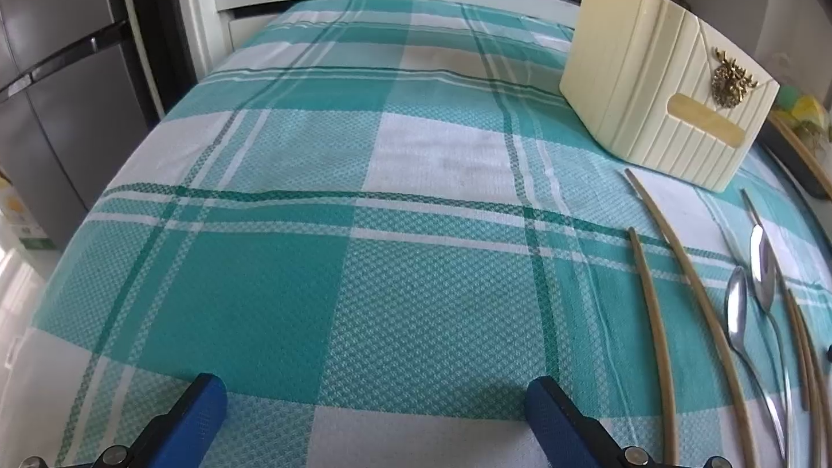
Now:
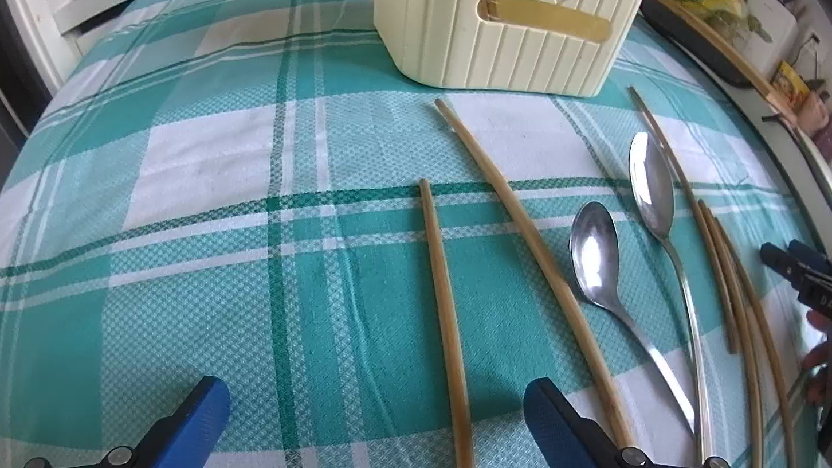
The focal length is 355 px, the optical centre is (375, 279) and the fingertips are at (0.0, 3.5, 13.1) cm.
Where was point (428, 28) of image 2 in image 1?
[629, 111]
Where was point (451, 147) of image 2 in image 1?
[641, 209]
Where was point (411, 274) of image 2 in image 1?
[631, 295]
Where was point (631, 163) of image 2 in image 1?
[751, 249]
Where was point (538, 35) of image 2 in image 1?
[698, 134]
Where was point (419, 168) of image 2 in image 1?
[624, 219]
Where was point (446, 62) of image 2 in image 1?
[635, 141]
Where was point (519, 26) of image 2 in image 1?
[689, 123]
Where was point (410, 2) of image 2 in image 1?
[618, 85]
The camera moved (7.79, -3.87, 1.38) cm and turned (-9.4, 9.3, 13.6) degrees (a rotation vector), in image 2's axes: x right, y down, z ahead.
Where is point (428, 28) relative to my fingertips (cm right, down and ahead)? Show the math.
Match in image 1: (629, 111)
Lens distortion: too large to triangulate
Depth ≈ 15.3 cm
Right of the camera ≈ 2.8 cm
Down from the camera ≈ -13.4 cm
Offset = (right, down, depth) - fingertips = (2.8, -13.4, 15.3) - (0.0, 3.5, 13.1) = (2.8, -16.9, 2.2) cm
Between the fingers? no
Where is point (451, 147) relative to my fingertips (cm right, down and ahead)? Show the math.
Match in image 1: (641, 209)
Lens distortion: too large to triangulate
Depth ≈ 16.4 cm
Right of the camera ≈ 3.8 cm
Down from the camera ≈ -6.6 cm
Offset = (right, down, depth) - fingertips = (3.8, -6.6, 16.4) - (0.0, 3.5, 13.1) = (3.8, -10.1, 3.3) cm
Between the fingers? no
